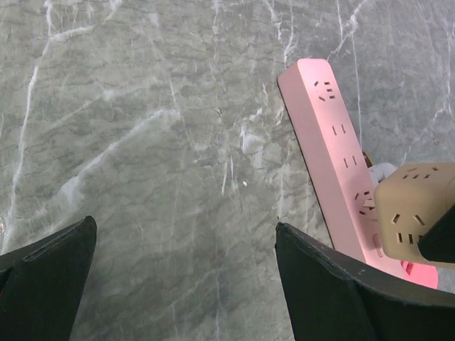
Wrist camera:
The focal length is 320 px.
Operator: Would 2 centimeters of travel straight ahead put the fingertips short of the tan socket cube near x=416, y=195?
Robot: yes
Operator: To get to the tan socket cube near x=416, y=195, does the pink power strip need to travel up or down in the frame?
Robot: down
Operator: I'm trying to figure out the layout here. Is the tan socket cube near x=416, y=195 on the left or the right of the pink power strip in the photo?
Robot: right
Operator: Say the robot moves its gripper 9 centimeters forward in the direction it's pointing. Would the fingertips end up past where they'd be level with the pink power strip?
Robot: no
